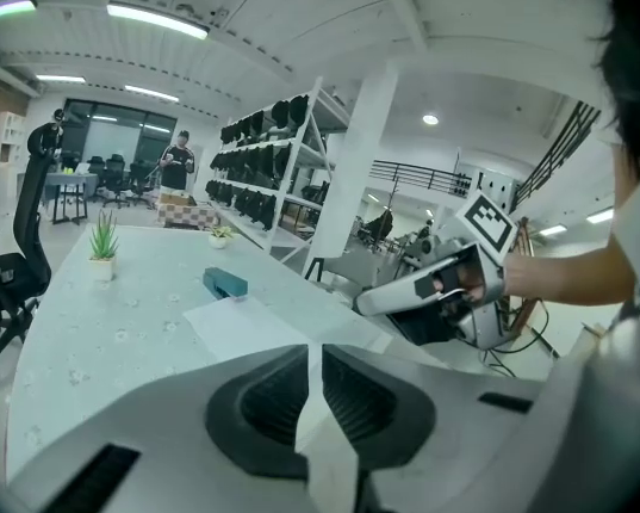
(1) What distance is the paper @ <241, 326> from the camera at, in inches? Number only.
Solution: 11.4
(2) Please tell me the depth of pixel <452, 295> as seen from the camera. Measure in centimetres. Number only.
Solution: 16.2
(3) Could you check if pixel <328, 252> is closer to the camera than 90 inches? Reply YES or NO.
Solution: YES
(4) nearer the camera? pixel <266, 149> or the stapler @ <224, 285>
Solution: stapler @ <224, 285>
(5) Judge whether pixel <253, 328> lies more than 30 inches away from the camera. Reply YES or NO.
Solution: NO
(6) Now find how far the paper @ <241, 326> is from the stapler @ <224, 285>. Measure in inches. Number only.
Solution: 3.5
